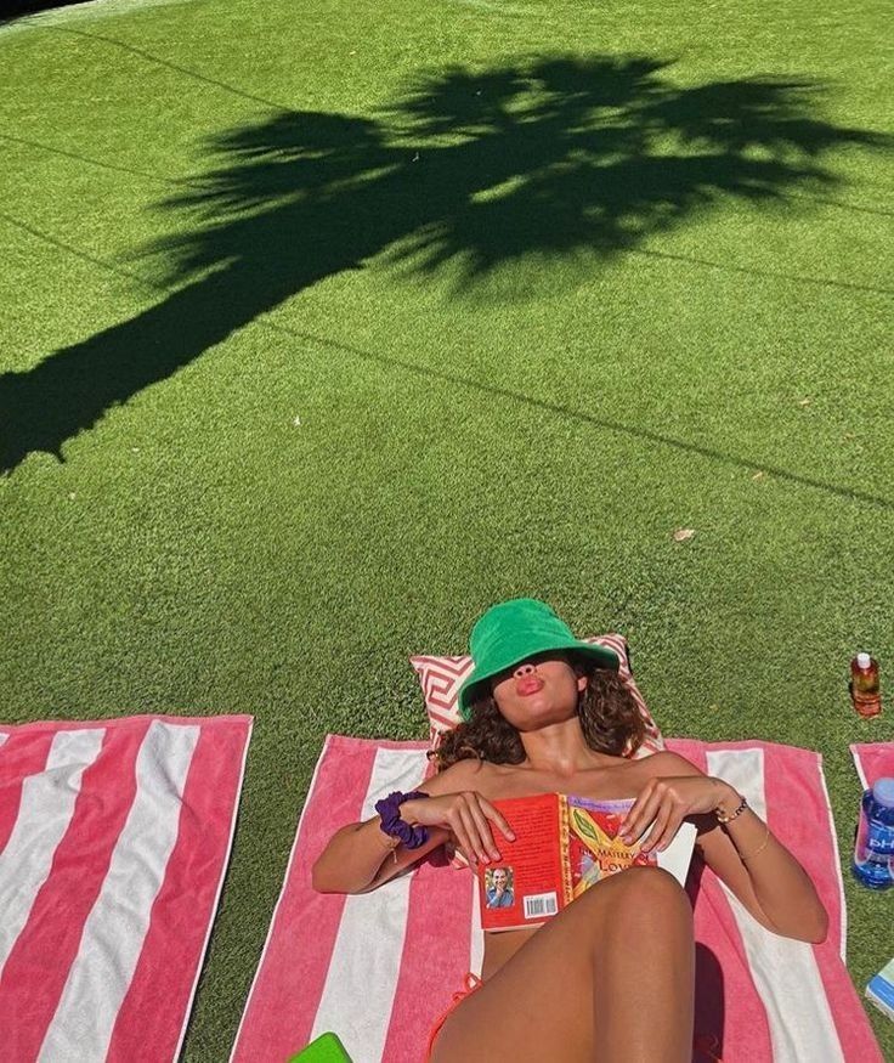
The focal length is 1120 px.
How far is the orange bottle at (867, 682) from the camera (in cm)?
406.2
